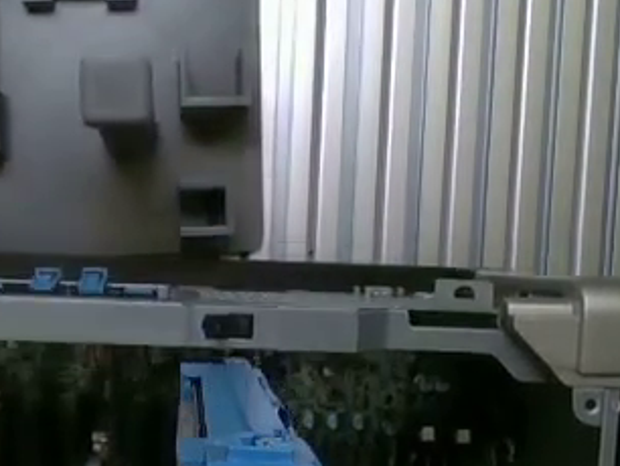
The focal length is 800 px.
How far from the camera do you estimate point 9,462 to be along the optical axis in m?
0.424

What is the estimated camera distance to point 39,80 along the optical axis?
45.0 cm

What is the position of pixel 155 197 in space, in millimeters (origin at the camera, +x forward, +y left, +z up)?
(461, 90, 21)

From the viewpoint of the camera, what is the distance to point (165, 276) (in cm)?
44.7

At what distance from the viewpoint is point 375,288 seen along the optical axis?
1.506 feet

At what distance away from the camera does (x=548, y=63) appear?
1.682 ft

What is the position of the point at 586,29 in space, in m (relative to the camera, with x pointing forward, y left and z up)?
(0.519, -0.161, 0.119)

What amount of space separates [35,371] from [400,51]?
0.924 feet

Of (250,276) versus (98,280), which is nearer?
(98,280)

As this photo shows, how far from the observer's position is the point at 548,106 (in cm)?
51.3

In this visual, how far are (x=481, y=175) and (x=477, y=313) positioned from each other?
0.593 feet

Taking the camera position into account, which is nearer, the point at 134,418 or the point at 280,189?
the point at 134,418

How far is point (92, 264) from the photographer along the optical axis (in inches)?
17.56

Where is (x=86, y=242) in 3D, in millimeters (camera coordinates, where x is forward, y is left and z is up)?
(451, 129, -5)

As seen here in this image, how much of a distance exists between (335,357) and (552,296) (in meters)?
0.146

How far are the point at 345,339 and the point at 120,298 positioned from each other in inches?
3.50

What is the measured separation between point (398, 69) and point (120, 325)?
10.50 inches

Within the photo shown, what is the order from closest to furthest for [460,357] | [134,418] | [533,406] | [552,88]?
[533,406] → [134,418] → [460,357] → [552,88]

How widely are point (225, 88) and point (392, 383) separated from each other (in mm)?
194

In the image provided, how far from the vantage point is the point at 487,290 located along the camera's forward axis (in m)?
0.351

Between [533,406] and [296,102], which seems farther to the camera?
[296,102]

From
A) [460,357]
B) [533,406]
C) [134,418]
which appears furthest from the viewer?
[460,357]

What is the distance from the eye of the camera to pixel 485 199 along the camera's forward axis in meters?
0.502
